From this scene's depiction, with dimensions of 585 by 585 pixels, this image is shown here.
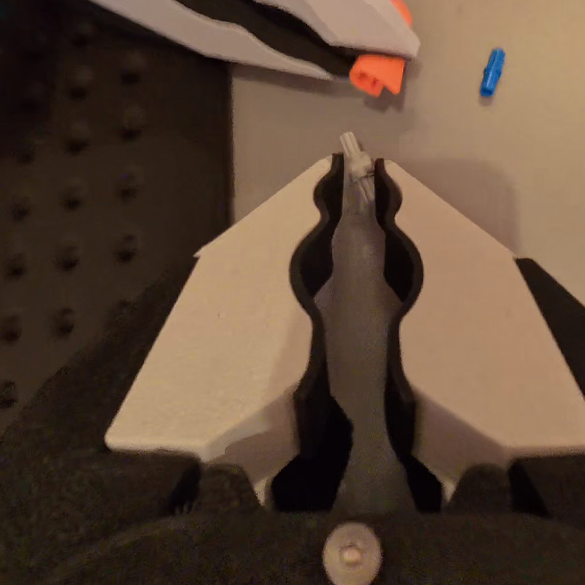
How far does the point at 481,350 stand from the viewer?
75 mm

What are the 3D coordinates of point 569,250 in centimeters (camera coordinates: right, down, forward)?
(8.3, -1.3, 13.8)

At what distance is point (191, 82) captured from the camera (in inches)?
6.95

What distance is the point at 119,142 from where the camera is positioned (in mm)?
181

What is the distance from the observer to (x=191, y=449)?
0.228ft

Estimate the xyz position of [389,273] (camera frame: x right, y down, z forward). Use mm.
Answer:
(23, -5, 110)

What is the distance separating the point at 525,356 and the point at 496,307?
0.41 inches

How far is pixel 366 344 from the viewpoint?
161 mm

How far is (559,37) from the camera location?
0.465 ft

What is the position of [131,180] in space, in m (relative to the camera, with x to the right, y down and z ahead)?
(-0.053, -0.040, 0.177)

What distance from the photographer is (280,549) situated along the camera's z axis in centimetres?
5.5

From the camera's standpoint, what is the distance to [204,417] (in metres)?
0.072

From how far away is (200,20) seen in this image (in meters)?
0.143
